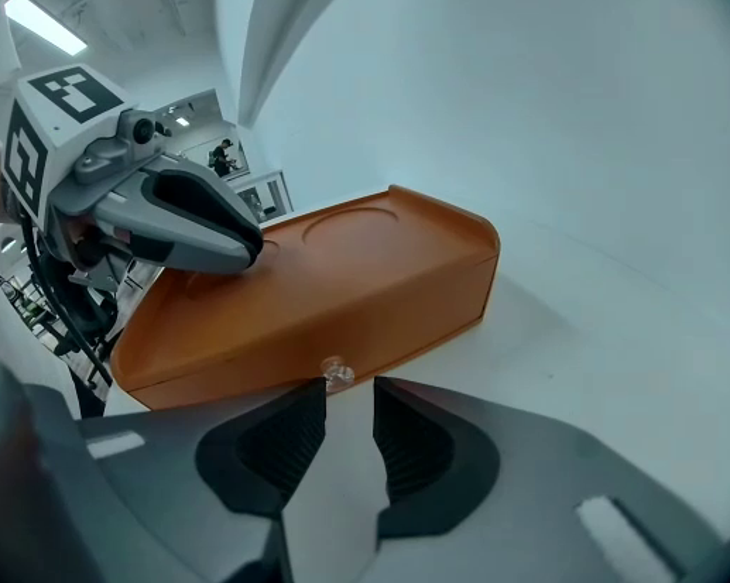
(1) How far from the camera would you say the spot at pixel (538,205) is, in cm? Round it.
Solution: 29cm or so.
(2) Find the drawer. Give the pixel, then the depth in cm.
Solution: (369,307), 11cm
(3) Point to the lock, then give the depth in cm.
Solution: I can't tell, because I don't see any lock.
